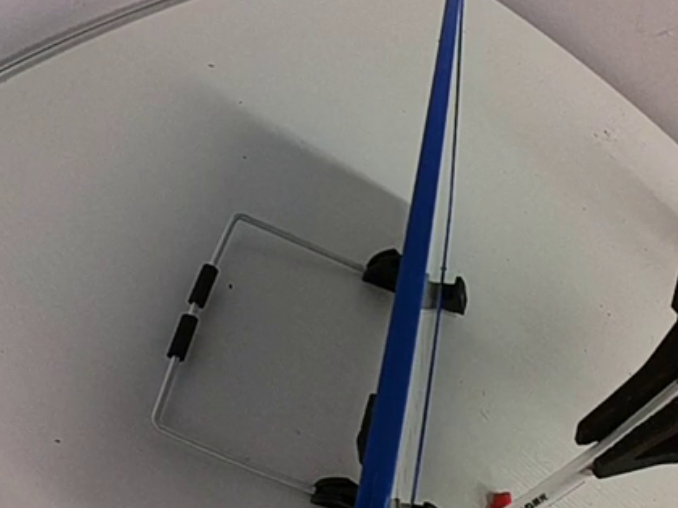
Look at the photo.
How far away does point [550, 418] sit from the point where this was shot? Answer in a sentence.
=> Seen from the camera, point [550, 418] lies at a depth of 35.9 cm.
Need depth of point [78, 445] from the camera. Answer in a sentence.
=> The image puts point [78, 445] at a depth of 26.5 cm.
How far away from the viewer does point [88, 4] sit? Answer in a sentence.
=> The distance between the lens and point [88, 4] is 46.5 cm.
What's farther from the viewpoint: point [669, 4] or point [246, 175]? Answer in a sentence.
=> Depth comparison of point [669, 4] and point [246, 175]: the farther is point [669, 4].
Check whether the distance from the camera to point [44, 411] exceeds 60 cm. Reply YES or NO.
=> NO
